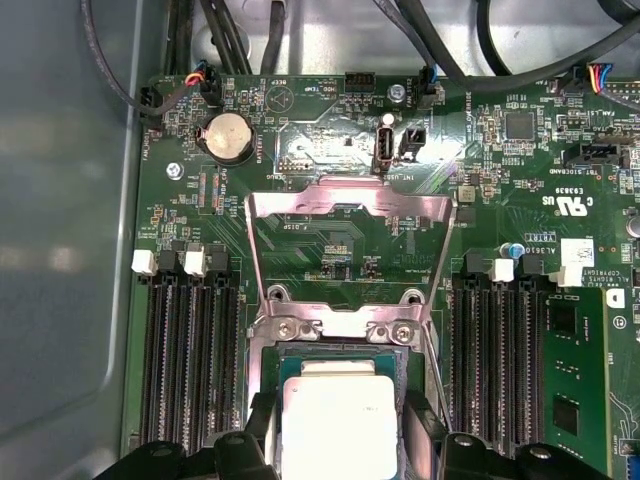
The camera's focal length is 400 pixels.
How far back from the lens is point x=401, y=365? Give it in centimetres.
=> Point x=401, y=365 appears at a camera distance of 15.6 cm.
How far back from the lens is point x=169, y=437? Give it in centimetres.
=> Point x=169, y=437 appears at a camera distance of 16.0 cm.
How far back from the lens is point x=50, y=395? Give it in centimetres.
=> Point x=50, y=395 appears at a camera distance of 12.5 cm.
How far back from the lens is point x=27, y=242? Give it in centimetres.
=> Point x=27, y=242 appears at a camera distance of 11.5 cm.
